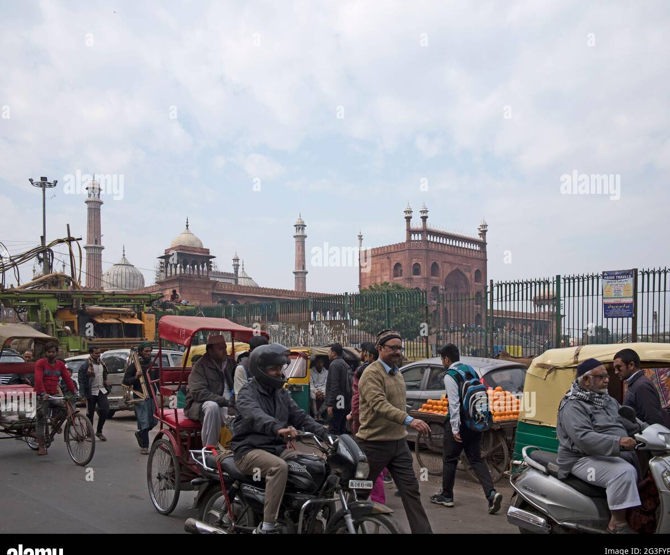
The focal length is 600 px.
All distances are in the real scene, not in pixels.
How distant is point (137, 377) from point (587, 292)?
8.79 metres

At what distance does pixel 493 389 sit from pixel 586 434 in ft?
13.6

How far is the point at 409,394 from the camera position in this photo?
30.7 ft

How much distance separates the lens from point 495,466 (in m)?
7.92

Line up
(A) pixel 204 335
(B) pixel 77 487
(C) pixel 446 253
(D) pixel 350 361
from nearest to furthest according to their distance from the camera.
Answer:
(B) pixel 77 487, (D) pixel 350 361, (A) pixel 204 335, (C) pixel 446 253

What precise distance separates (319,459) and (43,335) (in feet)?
26.6

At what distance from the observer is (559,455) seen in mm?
4404

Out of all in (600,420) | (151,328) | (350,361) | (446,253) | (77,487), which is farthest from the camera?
(446,253)

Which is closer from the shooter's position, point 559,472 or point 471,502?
point 559,472

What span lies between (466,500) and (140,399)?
582 centimetres

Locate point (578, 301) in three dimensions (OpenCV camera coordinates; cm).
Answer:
(492, 48, 1207)

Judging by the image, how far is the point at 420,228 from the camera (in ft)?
200

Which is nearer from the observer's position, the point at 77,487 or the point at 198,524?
the point at 198,524

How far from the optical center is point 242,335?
764cm

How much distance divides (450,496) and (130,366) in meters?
6.80

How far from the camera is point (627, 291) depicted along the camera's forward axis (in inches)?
444

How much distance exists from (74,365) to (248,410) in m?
13.5

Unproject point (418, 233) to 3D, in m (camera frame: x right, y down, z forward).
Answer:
(8.53, -4.47, 61.34)

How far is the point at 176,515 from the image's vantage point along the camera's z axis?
20.4 feet

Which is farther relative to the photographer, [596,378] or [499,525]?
[499,525]

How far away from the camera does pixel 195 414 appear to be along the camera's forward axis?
19.8 ft

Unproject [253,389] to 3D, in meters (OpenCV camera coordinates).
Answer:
(-0.58, 0.80, 4.30)

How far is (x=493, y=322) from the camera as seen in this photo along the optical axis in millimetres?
13680
